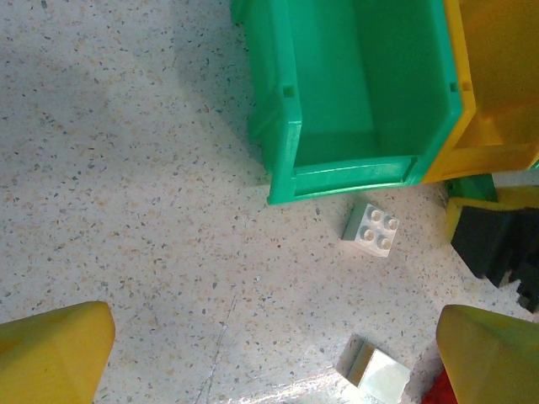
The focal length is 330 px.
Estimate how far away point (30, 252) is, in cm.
19.7
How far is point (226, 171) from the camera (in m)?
0.238
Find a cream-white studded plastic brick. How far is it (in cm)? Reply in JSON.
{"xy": [371, 227], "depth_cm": 24.8}
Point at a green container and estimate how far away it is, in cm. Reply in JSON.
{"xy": [358, 109], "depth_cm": 27.3}
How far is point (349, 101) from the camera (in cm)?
27.1
